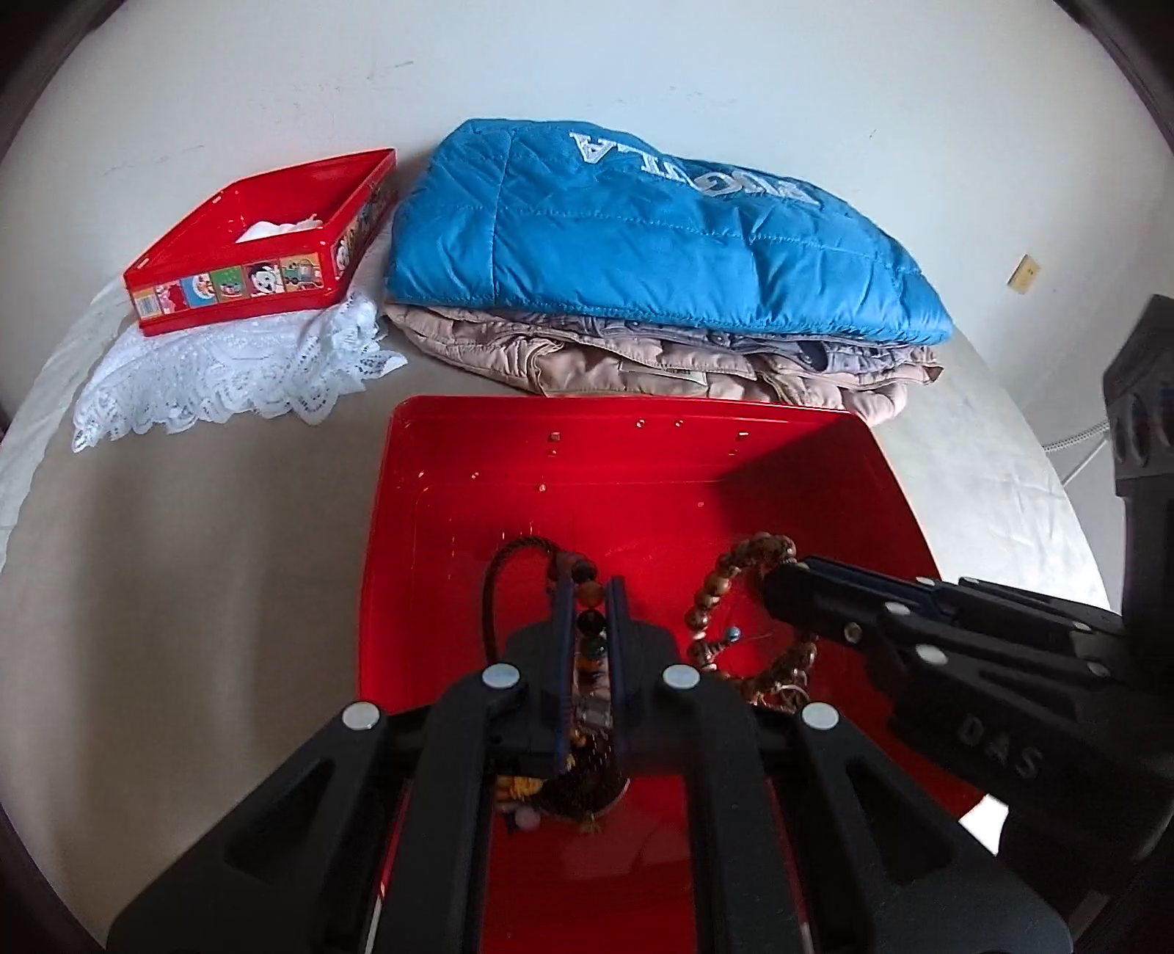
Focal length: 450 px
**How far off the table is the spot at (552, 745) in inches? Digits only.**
4.8

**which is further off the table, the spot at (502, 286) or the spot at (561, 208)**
spot at (561, 208)

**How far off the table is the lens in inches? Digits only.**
8.0

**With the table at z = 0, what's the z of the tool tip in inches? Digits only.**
3.0

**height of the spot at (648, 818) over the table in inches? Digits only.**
0.0

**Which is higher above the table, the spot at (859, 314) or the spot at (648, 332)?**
spot at (859, 314)

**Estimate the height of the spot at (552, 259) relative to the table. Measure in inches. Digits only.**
3.0

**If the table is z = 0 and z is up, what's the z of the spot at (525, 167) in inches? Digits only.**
4.4

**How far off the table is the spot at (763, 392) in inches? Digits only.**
0.7

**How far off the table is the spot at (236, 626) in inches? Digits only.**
0.0

